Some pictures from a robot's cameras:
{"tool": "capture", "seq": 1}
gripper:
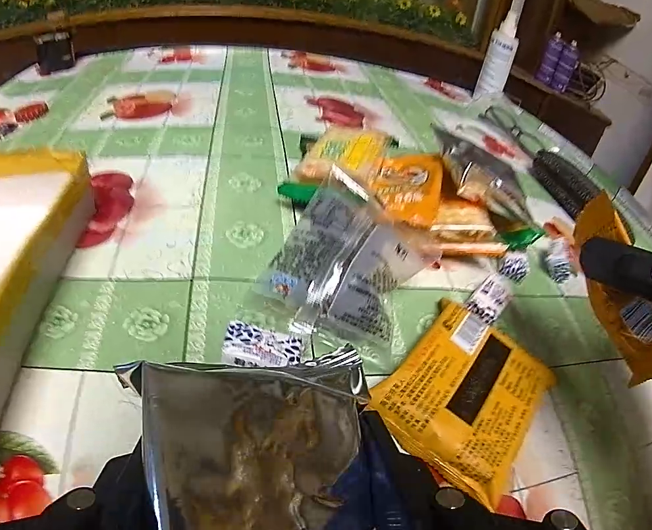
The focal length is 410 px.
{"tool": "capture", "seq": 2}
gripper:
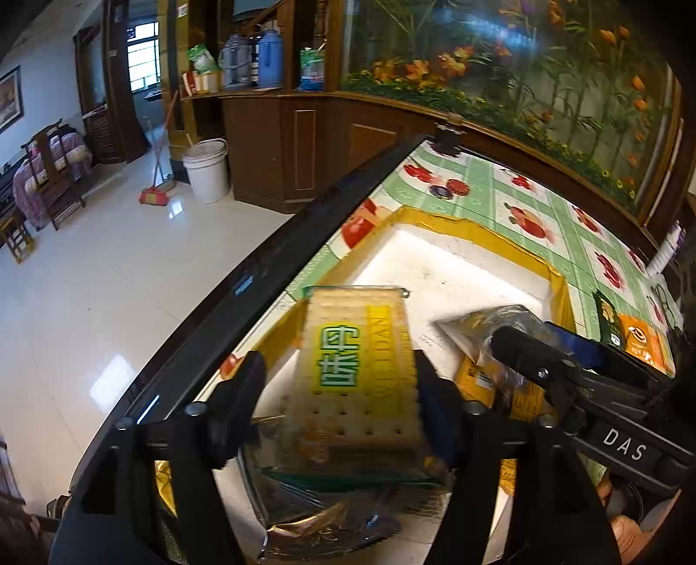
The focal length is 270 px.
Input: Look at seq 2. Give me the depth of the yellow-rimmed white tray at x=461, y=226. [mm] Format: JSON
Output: {"result_mm": 231}
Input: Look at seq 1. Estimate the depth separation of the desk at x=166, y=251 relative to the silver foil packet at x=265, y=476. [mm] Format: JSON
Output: {"result_mm": 137}
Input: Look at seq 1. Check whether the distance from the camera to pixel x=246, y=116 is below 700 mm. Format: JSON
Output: {"result": true}
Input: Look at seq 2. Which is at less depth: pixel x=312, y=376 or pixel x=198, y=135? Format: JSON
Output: {"result": "pixel x=312, y=376"}
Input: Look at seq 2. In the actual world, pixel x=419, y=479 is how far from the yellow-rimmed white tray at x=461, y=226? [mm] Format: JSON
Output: {"result_mm": 221}
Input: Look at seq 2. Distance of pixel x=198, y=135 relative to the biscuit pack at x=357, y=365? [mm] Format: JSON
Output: {"result_mm": 2044}
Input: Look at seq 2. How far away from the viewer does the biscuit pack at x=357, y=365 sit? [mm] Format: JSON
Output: {"result_mm": 99}
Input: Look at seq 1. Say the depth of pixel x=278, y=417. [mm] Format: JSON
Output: {"result_mm": 96}
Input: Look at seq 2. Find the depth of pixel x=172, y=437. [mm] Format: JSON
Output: {"result_mm": 57}
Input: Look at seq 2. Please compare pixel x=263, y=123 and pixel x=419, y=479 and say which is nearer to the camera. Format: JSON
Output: {"result": "pixel x=419, y=479"}
